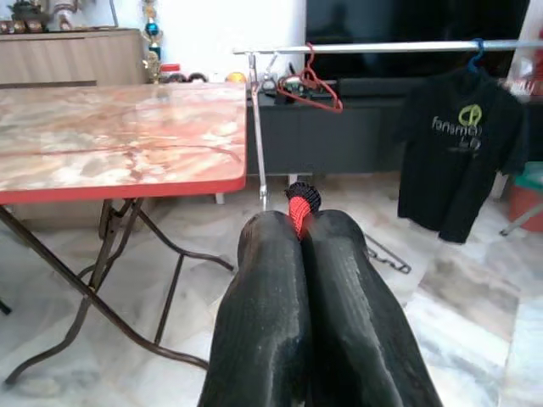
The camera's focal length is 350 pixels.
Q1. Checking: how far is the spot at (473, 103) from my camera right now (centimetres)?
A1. 106.1 cm

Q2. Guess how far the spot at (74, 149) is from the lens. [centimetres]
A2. 57.7 cm

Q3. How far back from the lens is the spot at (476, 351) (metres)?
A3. 1.007 m

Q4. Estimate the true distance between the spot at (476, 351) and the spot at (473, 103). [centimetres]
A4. 75.2 cm

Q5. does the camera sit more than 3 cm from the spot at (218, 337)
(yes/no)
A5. yes

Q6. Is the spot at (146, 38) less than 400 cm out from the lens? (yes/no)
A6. yes

